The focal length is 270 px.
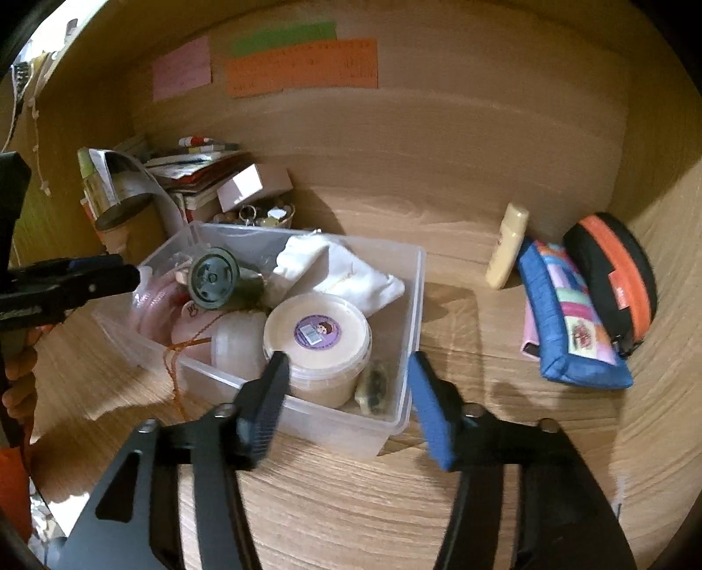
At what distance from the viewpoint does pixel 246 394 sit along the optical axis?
0.085 m

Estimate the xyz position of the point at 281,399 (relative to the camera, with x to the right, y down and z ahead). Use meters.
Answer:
(-0.025, 0.042, 0.099)

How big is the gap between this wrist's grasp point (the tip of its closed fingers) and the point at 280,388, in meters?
0.040

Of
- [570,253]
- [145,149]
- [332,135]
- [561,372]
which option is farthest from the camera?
[145,149]

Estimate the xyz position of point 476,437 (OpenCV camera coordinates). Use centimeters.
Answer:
(3.7, 4.2, 6.3)

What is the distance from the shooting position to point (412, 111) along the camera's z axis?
0.801 ft

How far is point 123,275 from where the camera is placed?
13.1 cm

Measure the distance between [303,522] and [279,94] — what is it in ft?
1.384

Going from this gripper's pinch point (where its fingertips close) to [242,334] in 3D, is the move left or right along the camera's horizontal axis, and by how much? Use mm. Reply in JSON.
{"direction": "left", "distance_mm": 67}

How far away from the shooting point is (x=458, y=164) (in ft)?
0.873

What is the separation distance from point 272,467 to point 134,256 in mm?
274

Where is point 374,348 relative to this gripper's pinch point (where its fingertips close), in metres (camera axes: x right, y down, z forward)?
(0.023, 0.013, 0.102)

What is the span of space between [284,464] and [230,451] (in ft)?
0.392

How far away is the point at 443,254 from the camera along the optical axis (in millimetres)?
342

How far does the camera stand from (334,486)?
14.5 cm

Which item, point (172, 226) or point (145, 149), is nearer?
point (172, 226)

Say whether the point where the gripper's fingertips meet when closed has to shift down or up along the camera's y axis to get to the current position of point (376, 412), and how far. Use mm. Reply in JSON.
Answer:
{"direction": "down", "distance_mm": 52}

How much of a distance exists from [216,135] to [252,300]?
29.9cm

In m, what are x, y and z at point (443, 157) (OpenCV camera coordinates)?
(0.110, -0.153, 0.267)

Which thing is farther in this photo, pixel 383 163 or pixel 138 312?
pixel 383 163

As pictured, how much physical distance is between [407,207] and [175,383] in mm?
305

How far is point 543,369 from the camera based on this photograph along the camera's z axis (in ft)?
0.547

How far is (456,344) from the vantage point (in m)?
0.234

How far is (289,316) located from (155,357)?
0.108 meters

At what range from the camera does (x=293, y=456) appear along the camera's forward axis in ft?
0.528

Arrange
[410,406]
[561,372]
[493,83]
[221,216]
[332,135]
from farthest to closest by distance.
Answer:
[221,216]
[332,135]
[493,83]
[561,372]
[410,406]

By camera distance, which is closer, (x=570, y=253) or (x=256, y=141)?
(x=570, y=253)
